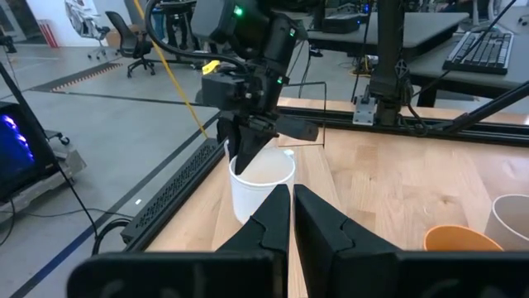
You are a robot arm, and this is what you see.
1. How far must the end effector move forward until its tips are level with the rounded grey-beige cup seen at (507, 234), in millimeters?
155 millimeters
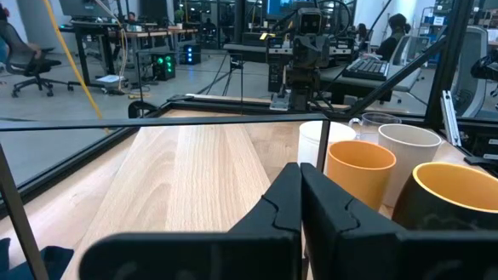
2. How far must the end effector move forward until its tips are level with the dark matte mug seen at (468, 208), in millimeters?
100 millimeters
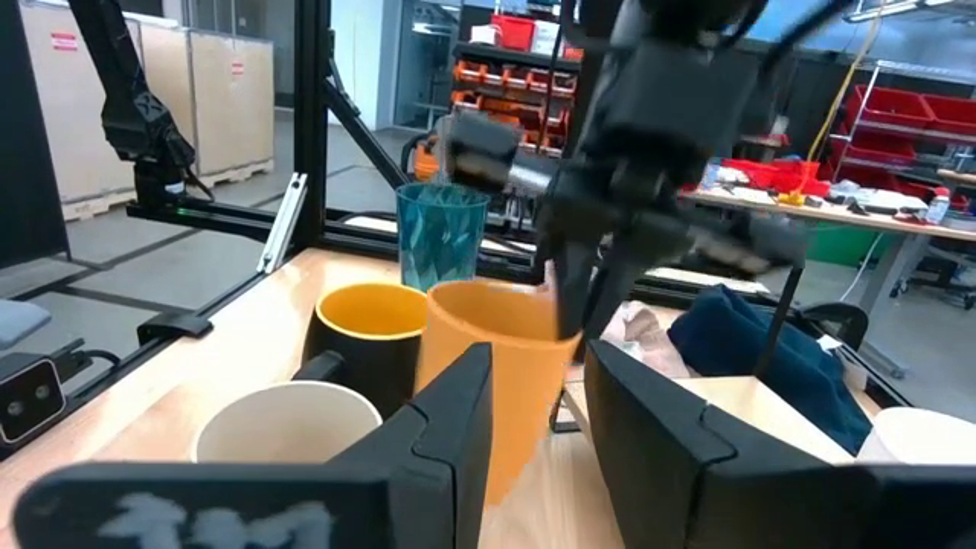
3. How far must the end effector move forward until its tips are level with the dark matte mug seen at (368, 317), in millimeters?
244 millimeters
